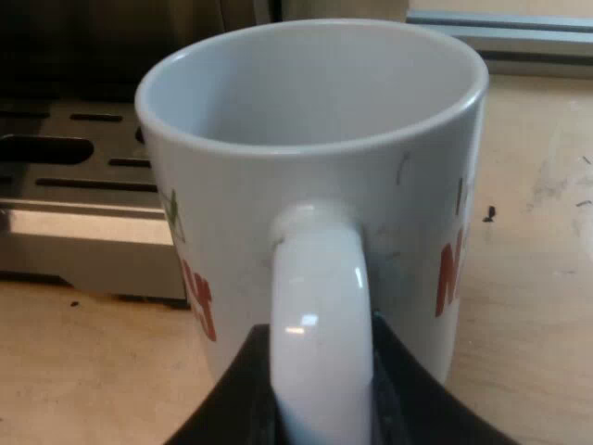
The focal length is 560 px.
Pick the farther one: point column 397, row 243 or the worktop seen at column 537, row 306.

worktop seen at column 537, row 306

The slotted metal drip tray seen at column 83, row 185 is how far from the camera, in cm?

29.0

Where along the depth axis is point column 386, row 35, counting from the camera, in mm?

161

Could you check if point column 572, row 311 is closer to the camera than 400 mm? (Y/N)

Y

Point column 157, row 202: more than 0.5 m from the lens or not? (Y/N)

N

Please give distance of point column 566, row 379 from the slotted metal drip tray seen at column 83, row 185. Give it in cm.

25.6

